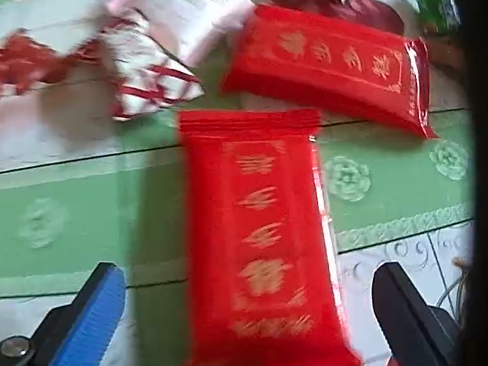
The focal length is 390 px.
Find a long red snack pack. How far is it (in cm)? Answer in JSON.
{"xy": [260, 249], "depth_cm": 13.9}
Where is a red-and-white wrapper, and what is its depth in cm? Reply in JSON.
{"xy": [149, 72], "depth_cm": 16.8}
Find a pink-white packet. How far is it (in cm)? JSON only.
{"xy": [180, 5], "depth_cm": 19.6}
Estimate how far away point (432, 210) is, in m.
0.164
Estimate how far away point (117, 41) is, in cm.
17.1
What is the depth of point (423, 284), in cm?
14.8
